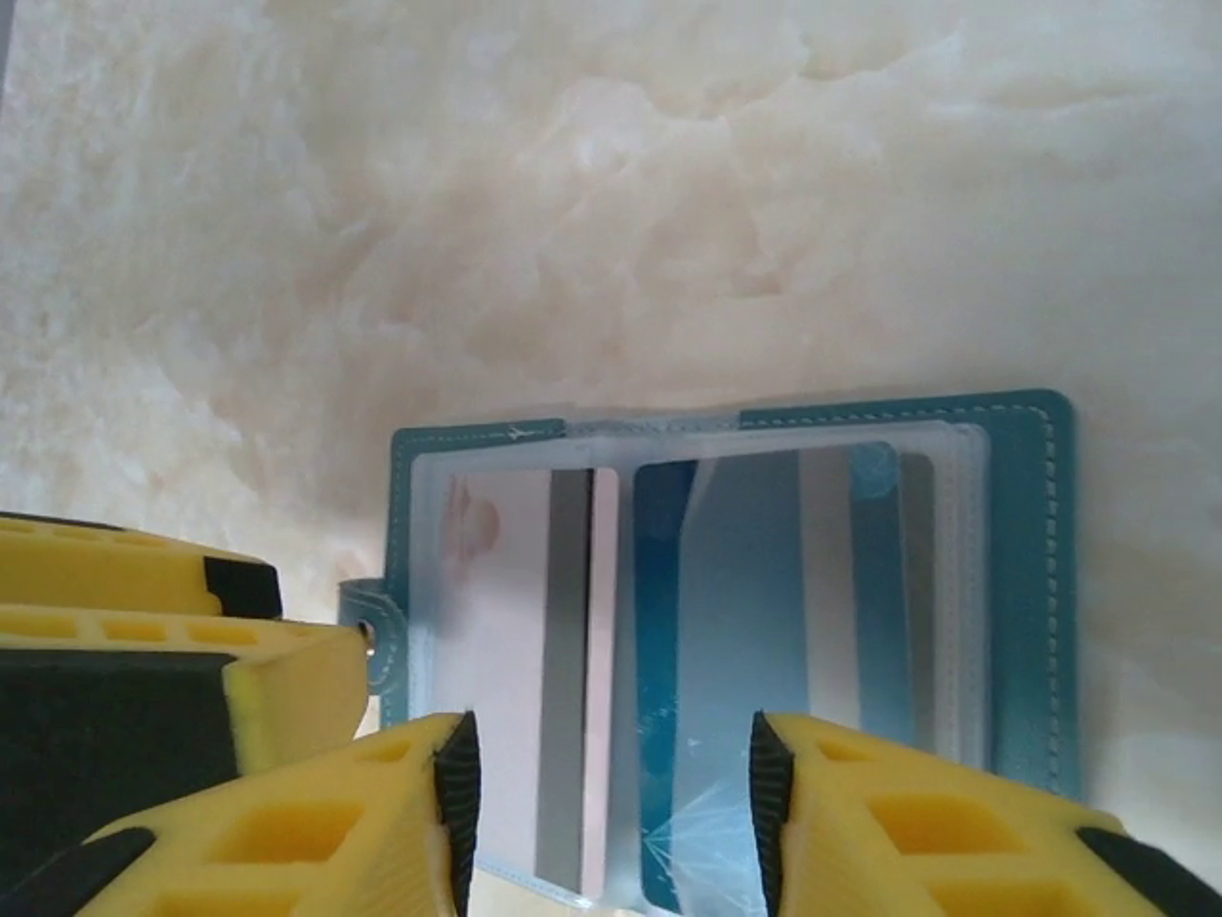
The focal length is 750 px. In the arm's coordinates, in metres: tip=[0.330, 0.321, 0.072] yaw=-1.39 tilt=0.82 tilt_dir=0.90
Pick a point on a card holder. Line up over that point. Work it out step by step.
Card holder: pixel (990, 457)
Going straight down, the gripper lands at: (771, 695)
Error right in the image ≈ 0.036 m
Error up in the image ≈ 0.040 m
Image right, in the arm's axes = (cos(yaw), sin(yaw)) = (cos(-1.39), sin(-1.39)) = (0.180, -0.984)
Image up, in the arm's axes = (-sin(yaw), cos(yaw)) = (0.984, 0.180)
Move = error right · image right + error up · image up = 0.036 · (0.180, -0.984) + 0.040 · (0.984, 0.180) = (0.046, -0.028) m
Target = tip + move = (0.330, 0.321) + (0.046, -0.028) = (0.376, 0.293) m
Length of the move = √(0.046² + (-0.028)²) = 0.054 m
Lined up already (within 0.02 m)? 0.054 ≥ 0.02, so no
